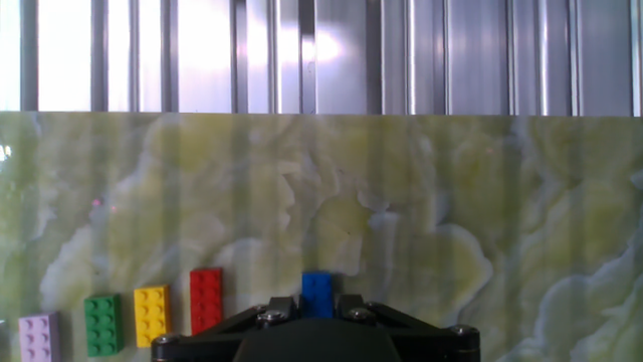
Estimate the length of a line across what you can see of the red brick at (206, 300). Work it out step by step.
Physical span ≈ 1.8 cm
Edges: (190, 301), (222, 300)
Span in the image = √((222 − 190)² + (301 − 300)²) = 32 px
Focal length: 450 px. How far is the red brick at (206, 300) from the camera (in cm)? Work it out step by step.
Depth = focal length × physical span / span in the image = 450 × 1.8 / 32 = 25.3 cm
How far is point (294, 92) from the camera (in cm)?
26.8
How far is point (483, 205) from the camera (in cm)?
27.0
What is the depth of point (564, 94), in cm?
27.4
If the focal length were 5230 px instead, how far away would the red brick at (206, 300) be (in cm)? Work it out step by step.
Depth = focal length × physical span / span in the image = 5230 × 1.8 / 32 = 294.2 cm
